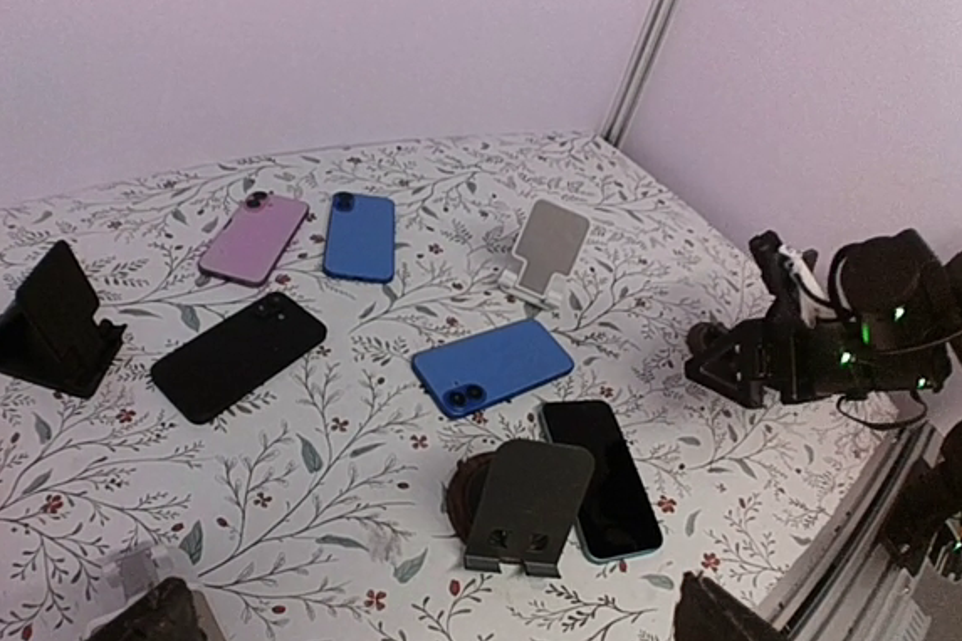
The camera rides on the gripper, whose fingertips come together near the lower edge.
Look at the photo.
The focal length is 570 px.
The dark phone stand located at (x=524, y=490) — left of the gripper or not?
No
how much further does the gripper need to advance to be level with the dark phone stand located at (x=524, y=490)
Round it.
Approximately 0.21 m.
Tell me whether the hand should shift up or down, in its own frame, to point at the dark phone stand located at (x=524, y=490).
Down.
